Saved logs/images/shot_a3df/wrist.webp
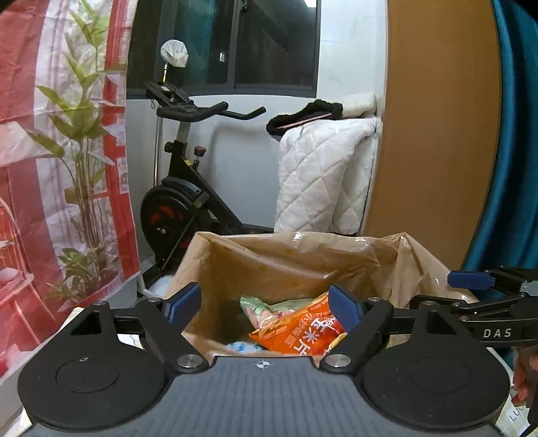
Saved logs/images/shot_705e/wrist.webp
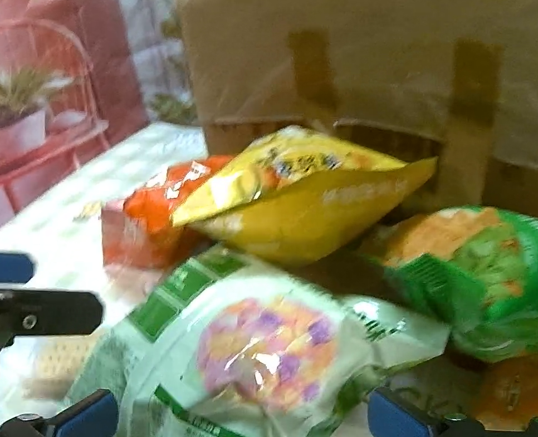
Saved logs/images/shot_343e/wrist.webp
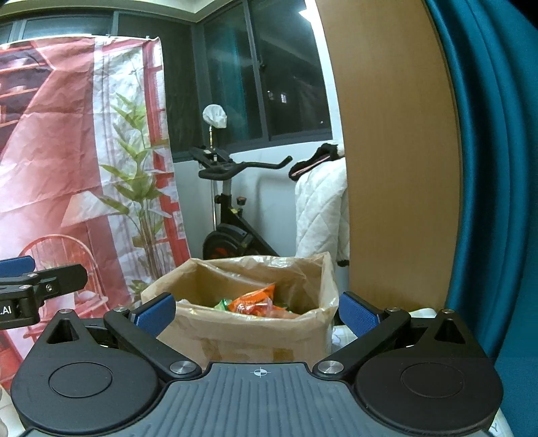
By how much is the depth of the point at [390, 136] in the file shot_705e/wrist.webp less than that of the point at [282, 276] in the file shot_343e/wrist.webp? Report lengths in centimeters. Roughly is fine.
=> 22 cm
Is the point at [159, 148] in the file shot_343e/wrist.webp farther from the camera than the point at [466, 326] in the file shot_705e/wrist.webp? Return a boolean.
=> true
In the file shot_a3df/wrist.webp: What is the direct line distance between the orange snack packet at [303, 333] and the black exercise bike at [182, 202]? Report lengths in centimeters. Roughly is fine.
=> 100 cm
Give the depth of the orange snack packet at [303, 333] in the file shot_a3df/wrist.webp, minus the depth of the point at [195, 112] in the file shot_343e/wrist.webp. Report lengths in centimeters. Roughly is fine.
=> -153 cm
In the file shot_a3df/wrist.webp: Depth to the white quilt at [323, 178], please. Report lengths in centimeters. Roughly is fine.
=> 72 cm
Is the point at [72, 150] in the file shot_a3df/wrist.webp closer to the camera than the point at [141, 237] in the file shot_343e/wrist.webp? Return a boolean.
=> true
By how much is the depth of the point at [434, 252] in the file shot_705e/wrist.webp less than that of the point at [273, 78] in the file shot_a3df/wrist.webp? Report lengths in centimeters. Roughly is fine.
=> 105 cm
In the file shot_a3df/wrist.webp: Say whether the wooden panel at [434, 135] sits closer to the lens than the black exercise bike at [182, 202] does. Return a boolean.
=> true
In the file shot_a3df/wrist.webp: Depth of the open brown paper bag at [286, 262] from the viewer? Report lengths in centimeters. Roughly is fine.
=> 34 cm
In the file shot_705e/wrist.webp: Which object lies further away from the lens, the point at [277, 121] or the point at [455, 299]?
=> the point at [277, 121]
